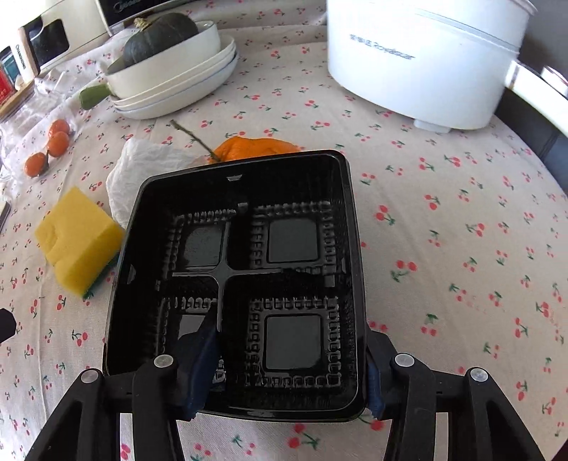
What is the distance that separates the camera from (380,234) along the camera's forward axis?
15.3 cm

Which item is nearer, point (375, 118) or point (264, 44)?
point (375, 118)

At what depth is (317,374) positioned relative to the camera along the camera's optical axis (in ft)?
0.31

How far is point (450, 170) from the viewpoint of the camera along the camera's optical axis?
0.18 m

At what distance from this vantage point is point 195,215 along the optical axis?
0.14 meters

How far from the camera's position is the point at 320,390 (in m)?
0.09

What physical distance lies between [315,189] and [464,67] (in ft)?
0.61

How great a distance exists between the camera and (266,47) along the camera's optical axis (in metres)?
0.33

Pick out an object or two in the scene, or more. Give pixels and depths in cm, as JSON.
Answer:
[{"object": "crumpled white tissue", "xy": [141, 166], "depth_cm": 15.0}, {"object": "stem", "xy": [196, 138], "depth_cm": 21.5}, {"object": "empty black plastic tray", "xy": [291, 241], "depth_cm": 12.7}]

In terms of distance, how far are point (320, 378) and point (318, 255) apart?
5.7 centimetres

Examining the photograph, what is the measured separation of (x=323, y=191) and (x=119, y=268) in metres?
0.11

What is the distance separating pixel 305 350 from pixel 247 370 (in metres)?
0.03

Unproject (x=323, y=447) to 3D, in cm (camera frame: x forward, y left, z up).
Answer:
(9.1, -1.9, -10.2)

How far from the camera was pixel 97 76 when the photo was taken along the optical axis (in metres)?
0.28

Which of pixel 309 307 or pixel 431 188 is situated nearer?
pixel 309 307

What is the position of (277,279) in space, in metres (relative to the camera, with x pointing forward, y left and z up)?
(0.111, 0.003, -0.019)

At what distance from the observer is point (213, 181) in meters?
0.13

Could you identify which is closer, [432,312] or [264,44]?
[432,312]
